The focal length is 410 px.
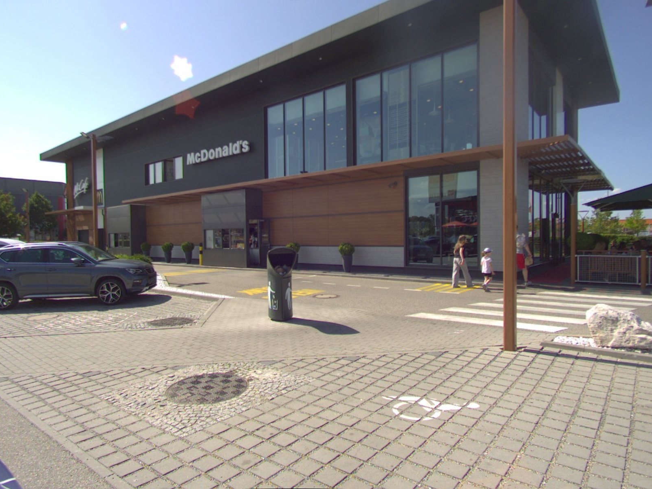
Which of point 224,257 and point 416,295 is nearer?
point 416,295

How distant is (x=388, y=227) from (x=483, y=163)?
4.05 m

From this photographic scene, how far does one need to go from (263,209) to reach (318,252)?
4053mm

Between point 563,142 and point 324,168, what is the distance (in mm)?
9178

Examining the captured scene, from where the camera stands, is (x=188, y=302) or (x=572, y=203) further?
(x=572, y=203)

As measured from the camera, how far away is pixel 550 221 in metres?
18.3

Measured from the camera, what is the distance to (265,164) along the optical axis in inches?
797

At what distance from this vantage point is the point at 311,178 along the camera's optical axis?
17.1m

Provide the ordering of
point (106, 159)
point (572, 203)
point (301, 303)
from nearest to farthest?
1. point (301, 303)
2. point (572, 203)
3. point (106, 159)

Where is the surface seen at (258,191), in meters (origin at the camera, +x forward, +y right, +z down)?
(20.15, -3.40, -2.57)

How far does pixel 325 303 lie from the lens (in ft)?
32.5

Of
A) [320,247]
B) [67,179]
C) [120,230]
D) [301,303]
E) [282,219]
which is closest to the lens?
[301,303]

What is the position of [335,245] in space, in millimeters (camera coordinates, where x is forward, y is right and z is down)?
(17683, 369, 60)

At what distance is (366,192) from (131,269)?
9.65 m

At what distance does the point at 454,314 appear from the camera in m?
8.18

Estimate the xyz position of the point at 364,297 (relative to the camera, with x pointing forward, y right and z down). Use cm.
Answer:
(1087, 99, 136)

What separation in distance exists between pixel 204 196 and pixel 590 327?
18.4 metres

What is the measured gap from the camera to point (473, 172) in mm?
14774

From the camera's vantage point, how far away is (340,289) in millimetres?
12543

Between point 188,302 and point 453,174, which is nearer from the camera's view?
point 188,302

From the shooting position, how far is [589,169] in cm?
1692

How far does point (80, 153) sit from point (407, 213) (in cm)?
2927

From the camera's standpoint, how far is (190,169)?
2409 centimetres
